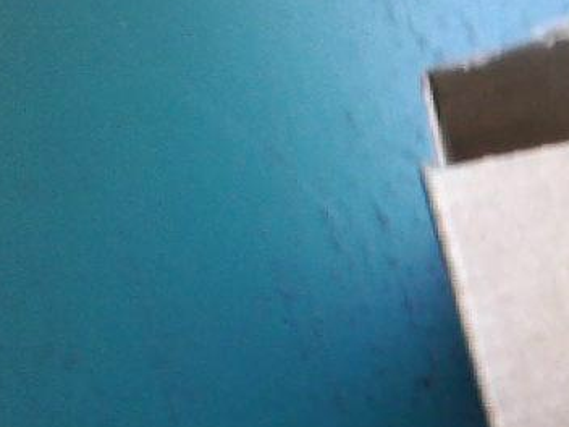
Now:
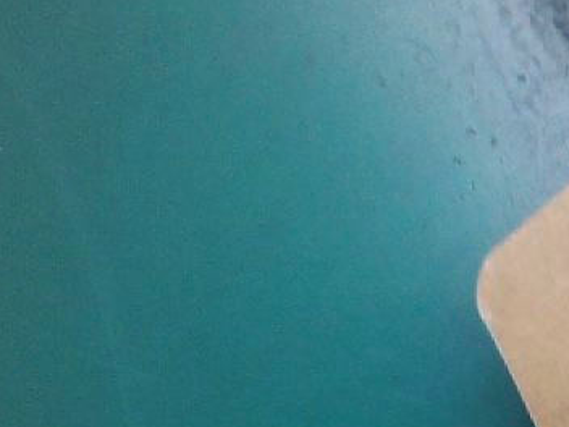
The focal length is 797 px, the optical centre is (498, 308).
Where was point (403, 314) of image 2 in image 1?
out of view
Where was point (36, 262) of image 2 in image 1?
out of view
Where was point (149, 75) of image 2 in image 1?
out of view
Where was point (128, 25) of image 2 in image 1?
out of view
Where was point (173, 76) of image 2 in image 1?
out of view
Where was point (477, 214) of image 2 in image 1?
out of view
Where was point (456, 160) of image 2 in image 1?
out of view
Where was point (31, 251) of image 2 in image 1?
out of view
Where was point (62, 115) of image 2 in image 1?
out of view
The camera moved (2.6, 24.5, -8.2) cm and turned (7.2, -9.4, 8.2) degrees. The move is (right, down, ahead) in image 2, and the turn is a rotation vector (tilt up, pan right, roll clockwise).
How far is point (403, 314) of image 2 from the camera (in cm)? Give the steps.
Same point in image 1: out of view, so can't triangulate
Depth by eye ~ 30.9 cm
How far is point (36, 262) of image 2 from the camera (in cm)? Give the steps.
Same point in image 1: out of view, so can't triangulate
Depth by eye ~ 33.8 cm
